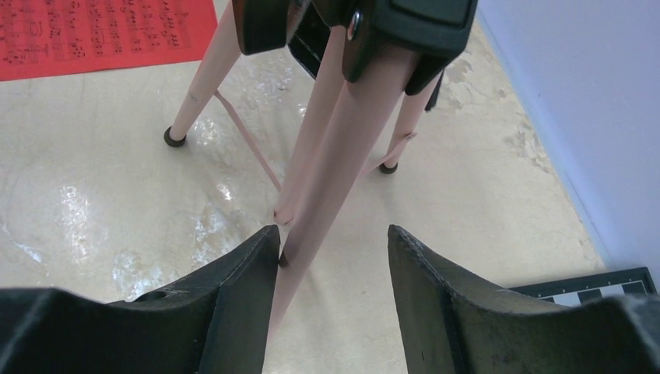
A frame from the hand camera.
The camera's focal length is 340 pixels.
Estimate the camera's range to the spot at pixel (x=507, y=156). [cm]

44.3cm

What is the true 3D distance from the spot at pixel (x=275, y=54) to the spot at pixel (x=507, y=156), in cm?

32.2cm

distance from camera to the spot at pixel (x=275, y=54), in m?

0.399m

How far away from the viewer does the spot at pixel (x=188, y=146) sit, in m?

0.344m

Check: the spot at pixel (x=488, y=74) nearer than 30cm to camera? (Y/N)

N

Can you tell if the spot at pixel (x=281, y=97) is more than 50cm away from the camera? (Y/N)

N

